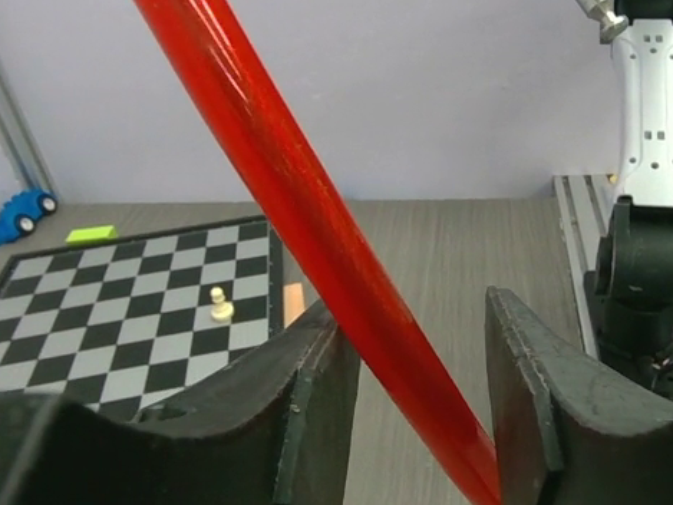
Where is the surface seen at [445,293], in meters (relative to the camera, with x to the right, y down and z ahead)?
(0.115, 0.043, 0.644)

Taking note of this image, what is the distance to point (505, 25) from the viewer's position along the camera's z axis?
2.228ft

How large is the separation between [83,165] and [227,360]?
475 mm

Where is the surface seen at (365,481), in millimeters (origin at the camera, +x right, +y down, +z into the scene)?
(24, 175, 485)

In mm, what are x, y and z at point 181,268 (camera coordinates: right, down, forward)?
(-166, 17, 716)

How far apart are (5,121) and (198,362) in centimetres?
50.9

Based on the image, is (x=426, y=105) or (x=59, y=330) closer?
(x=59, y=330)

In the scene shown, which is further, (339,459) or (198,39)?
(339,459)

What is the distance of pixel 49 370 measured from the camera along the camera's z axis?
24.24 inches

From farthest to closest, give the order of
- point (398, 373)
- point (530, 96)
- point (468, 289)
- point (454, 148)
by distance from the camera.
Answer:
point (454, 148) > point (530, 96) > point (468, 289) > point (398, 373)

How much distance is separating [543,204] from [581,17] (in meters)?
0.23

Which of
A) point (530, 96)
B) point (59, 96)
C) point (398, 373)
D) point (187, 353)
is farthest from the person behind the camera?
point (59, 96)

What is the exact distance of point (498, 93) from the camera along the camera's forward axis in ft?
2.39

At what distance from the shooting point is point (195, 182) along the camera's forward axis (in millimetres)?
900

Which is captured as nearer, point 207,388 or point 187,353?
point 207,388

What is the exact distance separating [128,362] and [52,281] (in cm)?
18.8

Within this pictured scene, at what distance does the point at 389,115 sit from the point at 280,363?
71.0cm

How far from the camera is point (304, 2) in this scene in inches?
28.20

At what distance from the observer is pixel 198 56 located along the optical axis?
89 millimetres

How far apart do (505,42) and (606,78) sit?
12.8 cm

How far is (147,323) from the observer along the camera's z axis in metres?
0.65

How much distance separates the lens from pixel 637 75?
484mm

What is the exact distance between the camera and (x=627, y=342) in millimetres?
505
